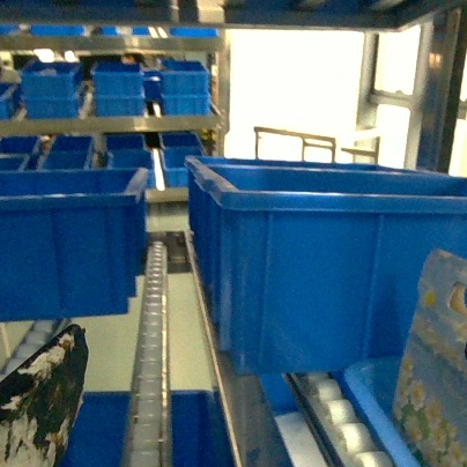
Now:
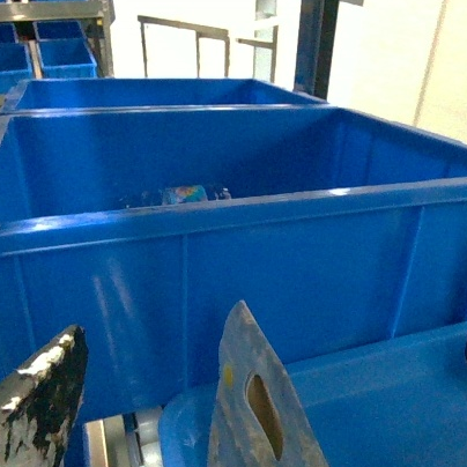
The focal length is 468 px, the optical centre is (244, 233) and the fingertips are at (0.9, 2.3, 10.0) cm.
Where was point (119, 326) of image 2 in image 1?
[325, 284]
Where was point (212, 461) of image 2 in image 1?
[403, 389]
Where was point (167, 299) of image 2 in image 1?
[362, 266]
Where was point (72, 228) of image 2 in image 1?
[310, 196]
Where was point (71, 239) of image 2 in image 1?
[308, 205]
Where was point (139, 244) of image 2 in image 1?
[349, 216]
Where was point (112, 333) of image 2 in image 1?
[319, 289]
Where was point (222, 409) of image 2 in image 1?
[418, 336]
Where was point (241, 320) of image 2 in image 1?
[440, 257]
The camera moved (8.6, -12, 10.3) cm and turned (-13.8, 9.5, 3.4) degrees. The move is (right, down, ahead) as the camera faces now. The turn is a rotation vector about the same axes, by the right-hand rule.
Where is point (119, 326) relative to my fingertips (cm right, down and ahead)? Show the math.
Match in image 1: (325, 284)
Lens distortion: small
Corrected for the turn = (325, 284) rotated by (13.8, -9.5, -3.4) degrees = (246, 168)
Disparity in y = 168 − 326 = -158 px
Pixels from centre = 168 − 233 = -65 px
Depth = (focal length × move down − pixels from centre × move ahead) ÷ disparity = (468 × (-12) − (-65) × 10.3) ÷ (-158) = (-5616 − (-669.5)) ÷ (-158) = -4946.5 ÷ (-158) = 31.3 cm
Right of the camera = (x − centre x) × depth ÷ focal length = (119 − 244) × 31.3 ÷ 468 = -8.4 cm
Down from the camera = (y − centre y) × depth ÷ focal length = (326 − 233) × 31.3 ÷ 468 = 6.2 cm
Offset = (right, down, depth) − fingertips = (-8.4, 6.2, 31.3) − (0.9, 2.3, 10.0) = (-9.3, 3.9, 21.3) cm
Between the fingers? no
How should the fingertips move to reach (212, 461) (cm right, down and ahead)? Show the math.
Match in image 1: (403, 389)
Lens distortion: small
Corrected for the turn = (403, 389) rotated by (13.8, -9.5, -3.4) degrees = (320, 261)
Disparity in y = 261 − 461 = -200 px
Pixels from centre = 261 − 233 = 28 px
Depth = (focal length × move down − pixels from centre × move ahead) ÷ disparity = (468 × (-12) − 28 × 10.3) ÷ (-200) = (-5616 − 288.4) ÷ (-200) = -5904.4 ÷ (-200) = 29.5 cm
Right of the camera ≈ -2.1 cm
Down from the camera ≈ 14.6 cm
Offset = (right, down, depth) − fingertips = (-2.1, 14.6, 29.5) − (0.9, 2.3, 10.0) = (-3.0, 12.3, 19.5) cm
Between the fingers? no
